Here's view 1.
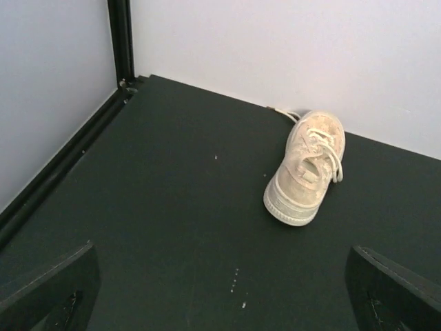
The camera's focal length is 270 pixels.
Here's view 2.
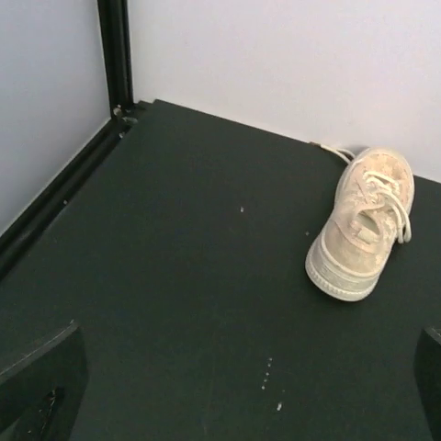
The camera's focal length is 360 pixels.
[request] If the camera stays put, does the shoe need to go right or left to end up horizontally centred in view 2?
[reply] left
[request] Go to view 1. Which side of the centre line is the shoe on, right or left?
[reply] right
